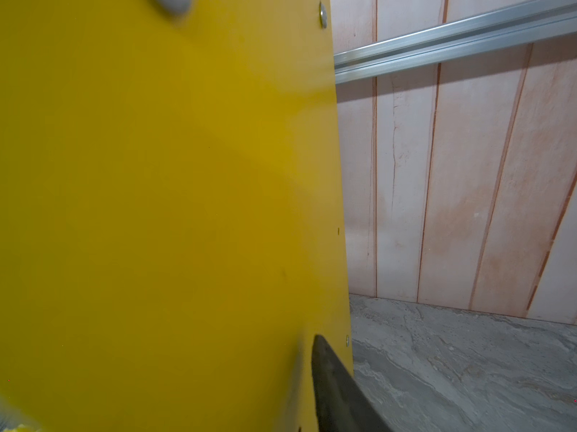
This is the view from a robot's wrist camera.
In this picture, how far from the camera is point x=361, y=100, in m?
~0.341 meters
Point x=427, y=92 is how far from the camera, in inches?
~12.5 inches
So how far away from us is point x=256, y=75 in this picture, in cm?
~6.6 centimeters
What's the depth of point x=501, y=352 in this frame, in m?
~0.378 meters
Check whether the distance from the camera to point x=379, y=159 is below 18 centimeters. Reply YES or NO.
NO
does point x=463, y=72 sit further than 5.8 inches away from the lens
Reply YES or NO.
YES
